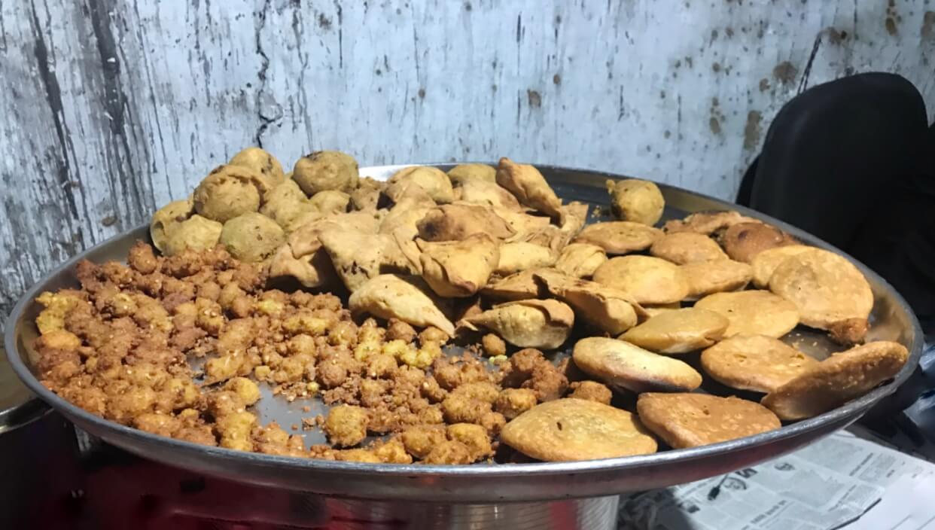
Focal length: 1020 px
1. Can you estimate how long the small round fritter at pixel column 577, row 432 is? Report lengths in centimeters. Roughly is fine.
Approx. 10 cm.
